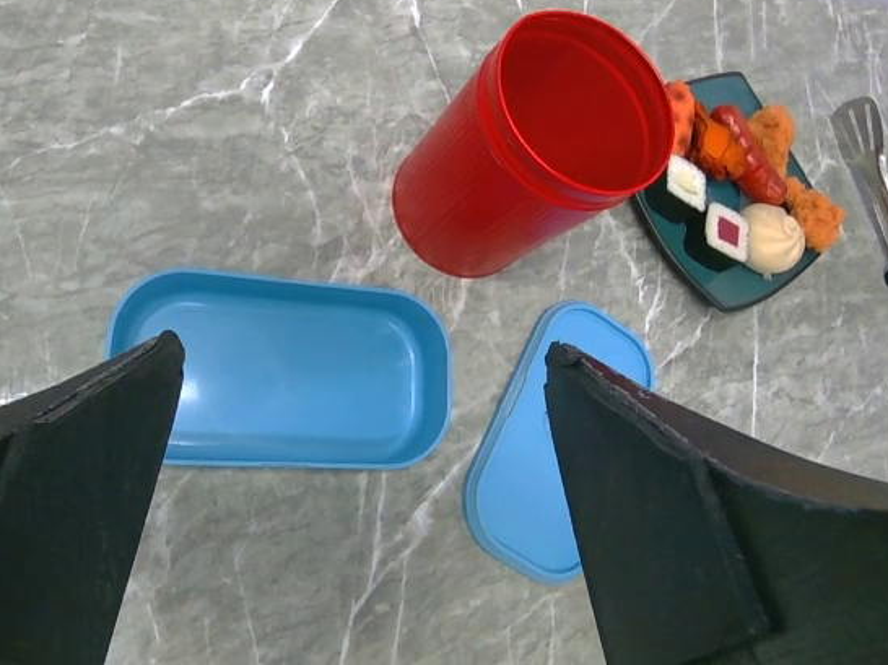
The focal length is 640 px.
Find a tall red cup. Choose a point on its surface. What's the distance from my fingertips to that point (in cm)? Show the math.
Where the fingertips would meet: at (361, 354), depth: about 14.9 cm
Tall red cup: at (560, 127), depth: about 39.1 cm
Ahead = object depth - fingertip depth = 39.1 - 14.9 = 24.2 cm
Right of the fingertips: about 11.3 cm
Down from the fingertips: about -11.1 cm
Total distance = sqrt(ahead^2 + right^2 + down^2) = sqrt(24.2^2 + 11.3^2 + (-11.1)^2) = 28.9 cm
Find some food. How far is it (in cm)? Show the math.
Location: (776, 234)
Edge pixels: (770, 205), (777, 273)
Span in the image = sqrt((777 - 770)^2 + (273 - 205)^2) = 68 px
Actual span: about 5.4 cm
Depth = focal length * actual span / span in the image = 640 * 5.4 / 68 = 50.8 cm
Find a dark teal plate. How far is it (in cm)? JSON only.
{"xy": [734, 290], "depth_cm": 49.5}
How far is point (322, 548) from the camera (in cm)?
36.8
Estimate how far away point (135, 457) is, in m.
0.124
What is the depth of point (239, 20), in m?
0.442
